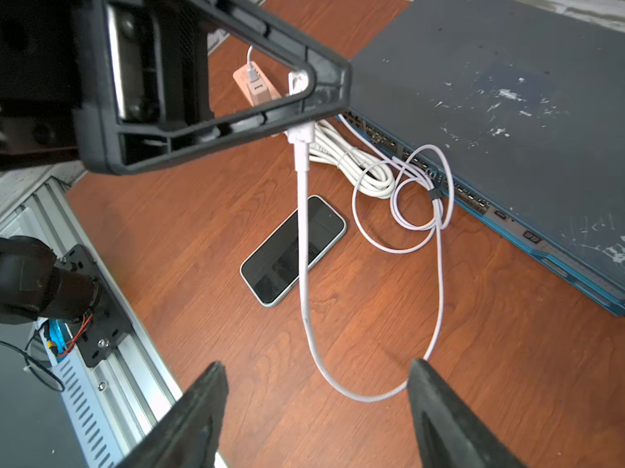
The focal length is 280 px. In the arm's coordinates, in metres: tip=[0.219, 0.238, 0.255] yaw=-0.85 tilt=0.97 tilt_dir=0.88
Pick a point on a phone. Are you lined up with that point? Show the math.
Phone: pixel (271, 267)
Going straight down, the gripper lands at: (369, 379)
Error right in the image ≈ -0.121 m
Error up in the image ≈ 0.122 m
Image right, in the arm's axes = (cos(yaw), sin(yaw)) = (cos(-0.85), sin(-0.85)) = (0.660, -0.751)
Image up, in the arm's axes = (-sin(yaw), cos(yaw)) = (0.751, 0.660)
Move = error right × image right + error up × image up = -0.121 × (0.660, -0.751) + 0.122 × (0.751, 0.660) = (0.012, 0.171) m
Target = tip + move = (0.219, 0.238) + (0.012, 0.171) = (0.231, 0.409) m
Distance to move = √(0.012² + 0.171²) = 0.171 m
Lined up (within 0.02 m)? 0.171 ≥ 0.02, so no
